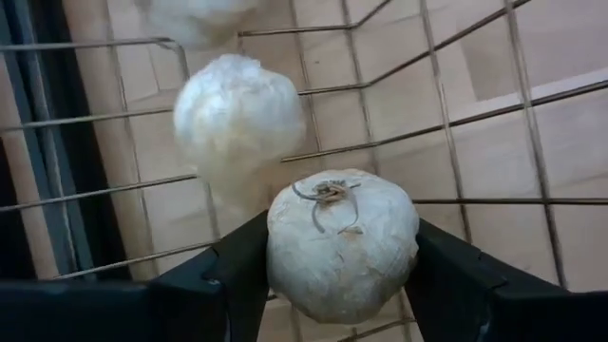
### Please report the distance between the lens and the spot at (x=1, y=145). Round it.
I'd estimate 0.17 m.

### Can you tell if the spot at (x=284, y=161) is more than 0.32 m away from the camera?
no

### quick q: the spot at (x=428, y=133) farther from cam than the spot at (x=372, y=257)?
yes

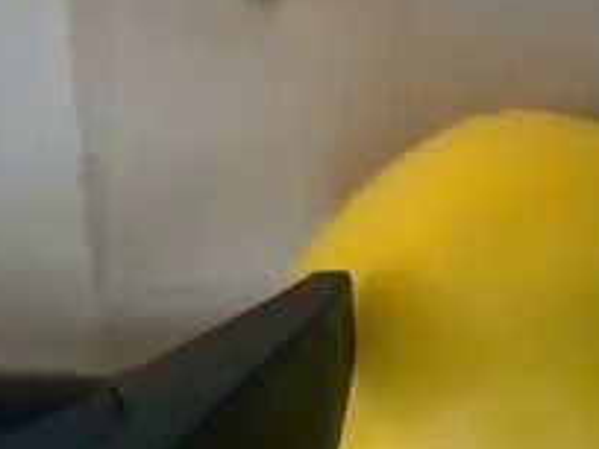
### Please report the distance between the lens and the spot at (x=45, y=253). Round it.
I'd estimate 0.17 m.

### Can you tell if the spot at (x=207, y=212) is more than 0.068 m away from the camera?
yes

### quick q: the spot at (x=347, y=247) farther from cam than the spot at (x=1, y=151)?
no

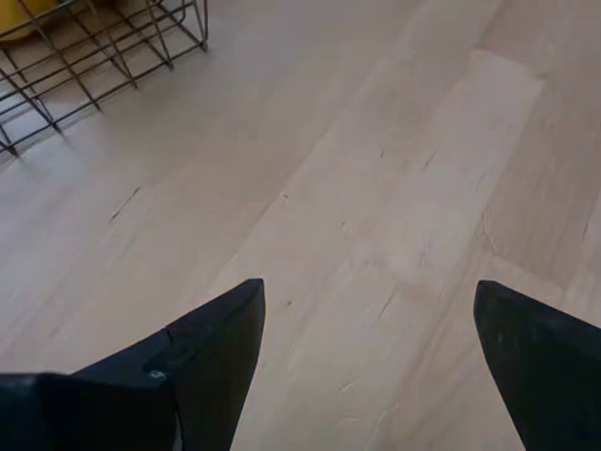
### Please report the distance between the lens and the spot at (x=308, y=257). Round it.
I'd estimate 0.19 m.

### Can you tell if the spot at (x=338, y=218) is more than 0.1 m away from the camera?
yes

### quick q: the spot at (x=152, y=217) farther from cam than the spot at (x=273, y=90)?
no

